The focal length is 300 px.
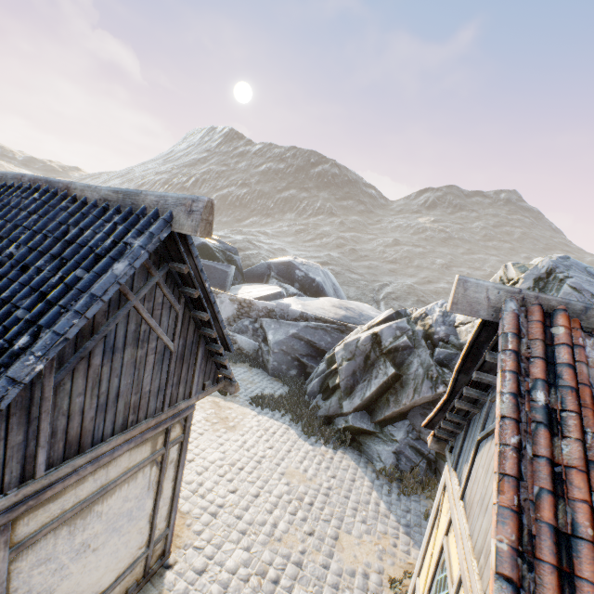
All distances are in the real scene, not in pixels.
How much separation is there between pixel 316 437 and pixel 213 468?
3630 millimetres

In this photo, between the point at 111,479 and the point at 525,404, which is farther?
the point at 111,479

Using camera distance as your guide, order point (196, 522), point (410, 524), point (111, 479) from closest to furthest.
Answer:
point (111, 479) → point (196, 522) → point (410, 524)

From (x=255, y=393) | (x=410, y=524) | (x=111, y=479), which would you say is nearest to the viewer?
(x=111, y=479)

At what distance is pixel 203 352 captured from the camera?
16.3ft

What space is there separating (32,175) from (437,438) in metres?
7.35

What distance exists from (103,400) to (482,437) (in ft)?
14.8

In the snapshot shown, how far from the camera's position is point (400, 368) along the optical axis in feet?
33.7

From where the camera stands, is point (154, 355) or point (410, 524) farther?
point (410, 524)

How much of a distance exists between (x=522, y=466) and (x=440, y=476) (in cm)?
844

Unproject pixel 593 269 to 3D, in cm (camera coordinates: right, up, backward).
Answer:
(976, 90, -977)

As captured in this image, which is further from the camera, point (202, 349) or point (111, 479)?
point (202, 349)

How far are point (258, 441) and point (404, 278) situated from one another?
48455 mm

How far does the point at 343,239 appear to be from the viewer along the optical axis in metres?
67.2

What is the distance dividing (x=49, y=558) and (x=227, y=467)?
4.98m

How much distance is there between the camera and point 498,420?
86.0 inches

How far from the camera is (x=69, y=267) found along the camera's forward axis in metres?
2.87

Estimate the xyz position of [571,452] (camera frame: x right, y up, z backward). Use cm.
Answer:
(183, -104, -198)

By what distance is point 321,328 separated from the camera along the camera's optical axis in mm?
14859

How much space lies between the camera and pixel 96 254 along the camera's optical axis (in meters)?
2.89

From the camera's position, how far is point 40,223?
338cm

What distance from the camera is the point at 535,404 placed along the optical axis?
219cm

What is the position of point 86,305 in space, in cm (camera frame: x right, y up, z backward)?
(-179, -8, -253)
